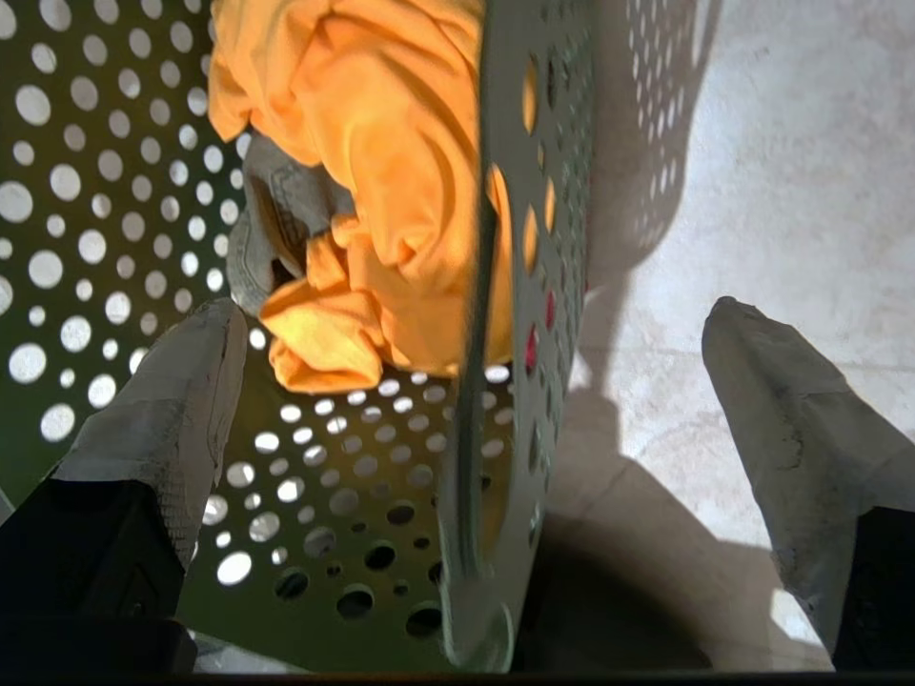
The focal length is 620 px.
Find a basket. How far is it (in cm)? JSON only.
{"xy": [52, 184], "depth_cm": 33.2}
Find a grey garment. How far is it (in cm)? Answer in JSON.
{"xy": [294, 193], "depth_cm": 42.3}
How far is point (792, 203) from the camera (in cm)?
41.2
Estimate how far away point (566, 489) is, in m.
0.618
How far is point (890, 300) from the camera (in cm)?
41.5
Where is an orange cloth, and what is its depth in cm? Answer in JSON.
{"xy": [344, 74], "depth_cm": 32.4}
